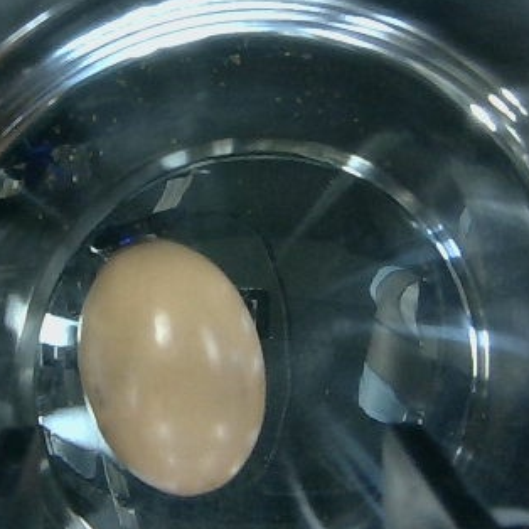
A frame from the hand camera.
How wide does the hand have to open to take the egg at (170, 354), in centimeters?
4.4 centimeters
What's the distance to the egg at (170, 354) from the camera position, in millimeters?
180 millimeters
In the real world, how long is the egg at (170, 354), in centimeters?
6.3 centimeters
